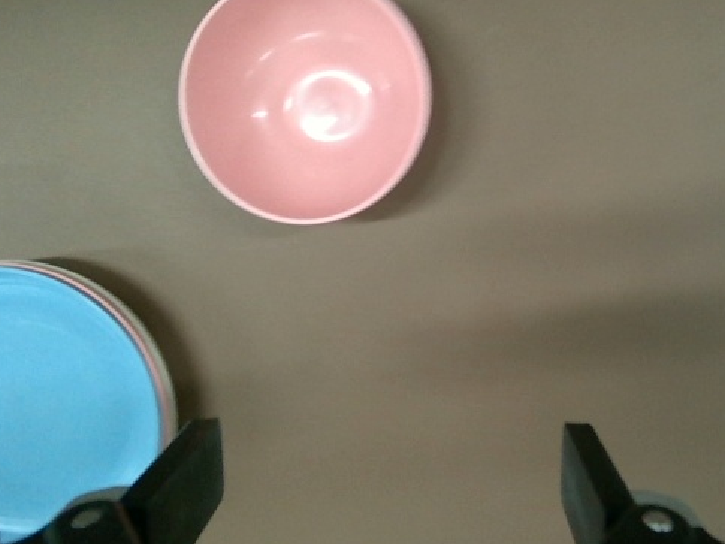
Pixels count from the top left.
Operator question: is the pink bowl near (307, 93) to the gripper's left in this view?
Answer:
Yes
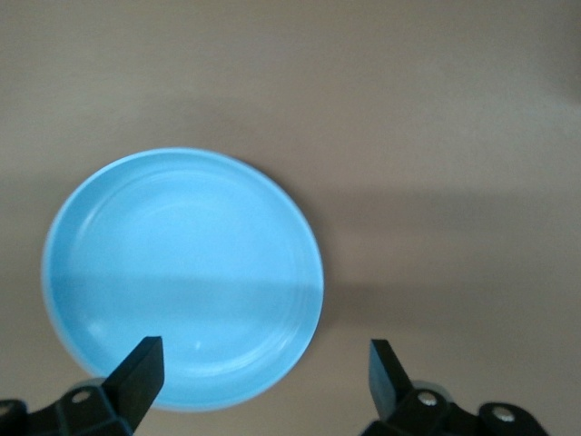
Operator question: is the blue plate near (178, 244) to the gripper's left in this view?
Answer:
Yes
